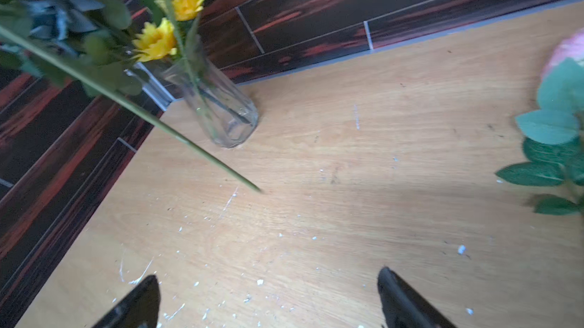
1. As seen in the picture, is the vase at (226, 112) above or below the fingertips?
above
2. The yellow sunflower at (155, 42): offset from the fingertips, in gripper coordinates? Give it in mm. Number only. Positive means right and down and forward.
[-161, -67, 309]
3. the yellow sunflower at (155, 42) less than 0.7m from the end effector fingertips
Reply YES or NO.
YES
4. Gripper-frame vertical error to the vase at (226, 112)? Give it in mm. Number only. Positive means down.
45
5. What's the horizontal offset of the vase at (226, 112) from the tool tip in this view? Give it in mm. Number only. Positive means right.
-72
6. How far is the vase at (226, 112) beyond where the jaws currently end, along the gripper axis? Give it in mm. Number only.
348
